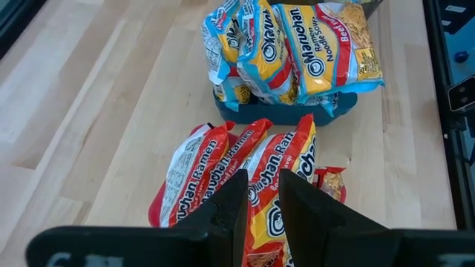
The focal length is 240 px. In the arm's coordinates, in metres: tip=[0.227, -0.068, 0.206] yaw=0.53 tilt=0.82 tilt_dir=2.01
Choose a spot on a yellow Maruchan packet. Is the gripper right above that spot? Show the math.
Yellow Maruchan packet: at (325, 26)
Going straight down, the gripper lands at: (232, 227)
Offset right in the picture ≈ 0.104 m
Offset up in the picture ≈ 0.222 m
Picture right, in the arm's axes = (cos(yaw), sin(yaw)) = (cos(0.53), sin(0.53)) = (0.863, 0.506)
Picture up, in the arm's axes = (-sin(yaw), cos(yaw)) = (-0.506, 0.863)
Move = offset right × picture right + offset up × picture up = 0.104 × (0.863, 0.506) + 0.222 × (-0.506, 0.863) = (-0.023, 0.244) m
Target = tip + move = (0.227, -0.068) + (-0.023, 0.244) = (0.204, 0.176) m
Length of the move = √((-0.023)² + 0.244²) = 0.245 m
Lined up (within 0.02 m)? 0.245 ≥ 0.02, so no
